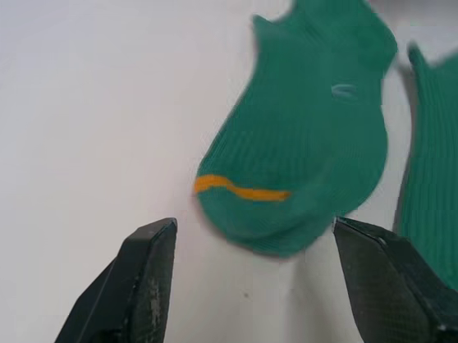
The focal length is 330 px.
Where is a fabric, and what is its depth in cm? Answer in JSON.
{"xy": [295, 159], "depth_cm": 13.2}
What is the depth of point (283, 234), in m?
0.114
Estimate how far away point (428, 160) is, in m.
0.141
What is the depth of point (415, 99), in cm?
18.3
